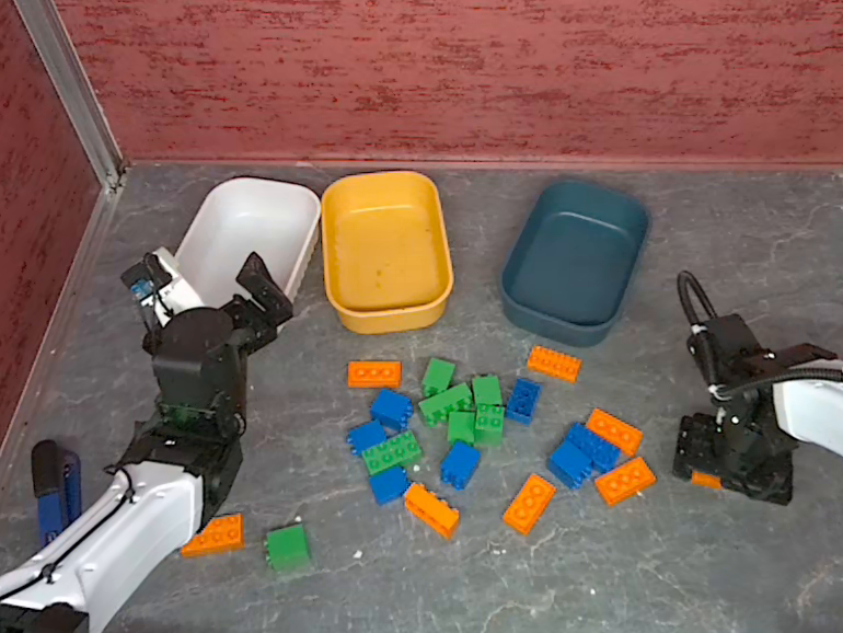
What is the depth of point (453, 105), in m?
1.182
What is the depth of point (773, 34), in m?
1.088
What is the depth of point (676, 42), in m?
1.090
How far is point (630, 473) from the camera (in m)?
0.913
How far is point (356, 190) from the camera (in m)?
1.127
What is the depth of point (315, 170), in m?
1.241
